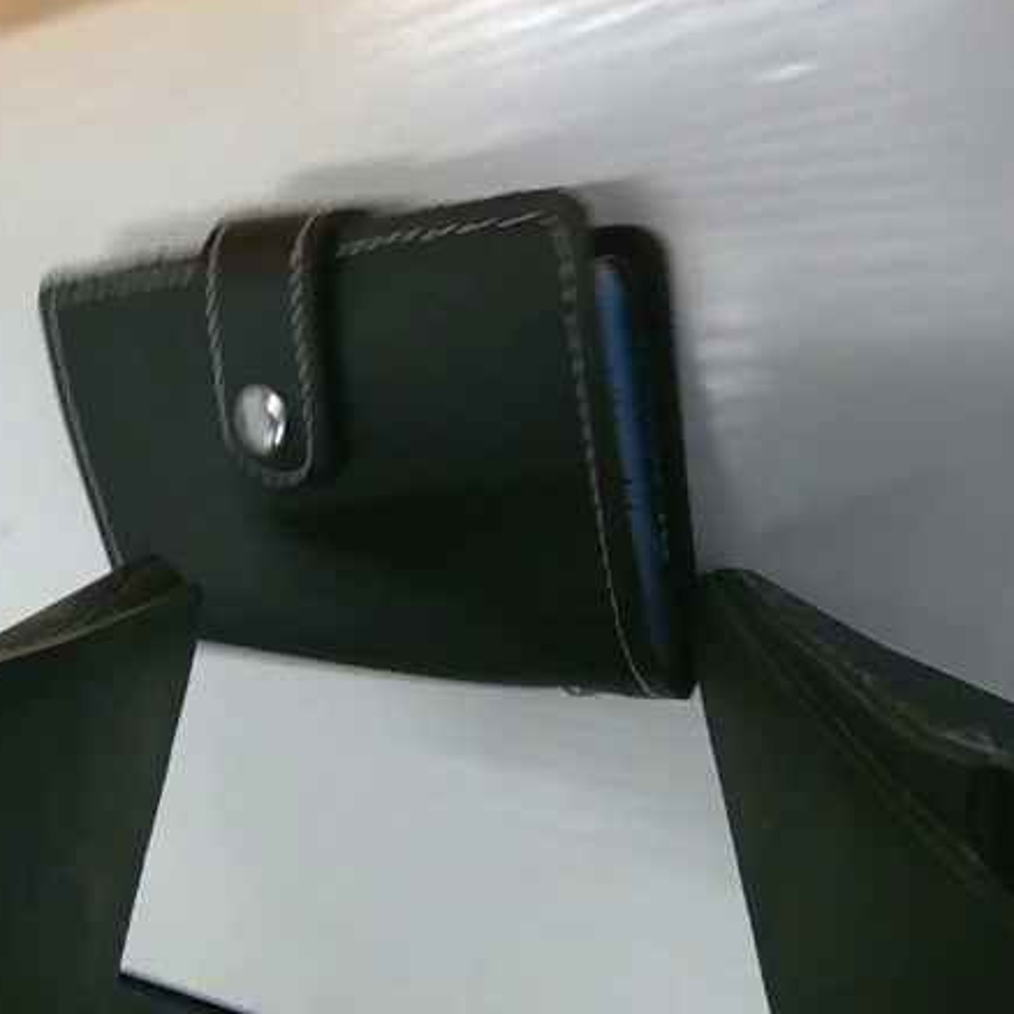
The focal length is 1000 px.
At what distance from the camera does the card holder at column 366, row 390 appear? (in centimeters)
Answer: 14.8 centimeters
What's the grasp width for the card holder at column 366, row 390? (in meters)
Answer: 0.075 meters
